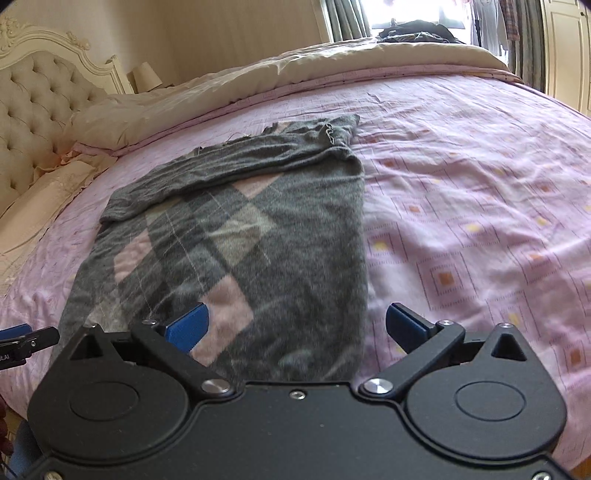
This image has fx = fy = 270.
Is the distance from the camera to the surface at 195,66 greater than the distance to the surface at 522,297?
Yes

i need the depth for the surface at 239,175
In centimetres, please. Round it.
34 cm

Is the surface at 475,310 at less than 30 cm from the camera?
Yes

How far away from the viewer does the surface at 235,140 sit? In centimetres, please. Round it.
47 cm

Please report the distance between the lens and the surface at 188,66. In centimetres, please. Round it.
202 cm

what is distance of the surface at 231,84 to the camera
In centimetres, please. Round it.
71 cm

